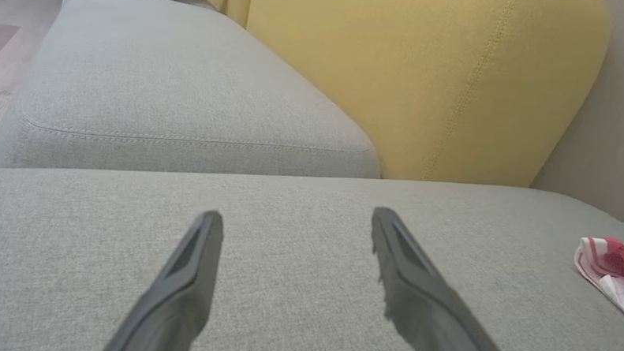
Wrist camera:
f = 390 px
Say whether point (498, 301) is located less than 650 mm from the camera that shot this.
Yes

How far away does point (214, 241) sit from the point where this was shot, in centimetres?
9.3 cm

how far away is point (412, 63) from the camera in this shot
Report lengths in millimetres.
675 mm

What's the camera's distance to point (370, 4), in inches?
31.3 in

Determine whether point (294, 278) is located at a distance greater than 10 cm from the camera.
Yes

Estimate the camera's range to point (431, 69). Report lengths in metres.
0.639 m

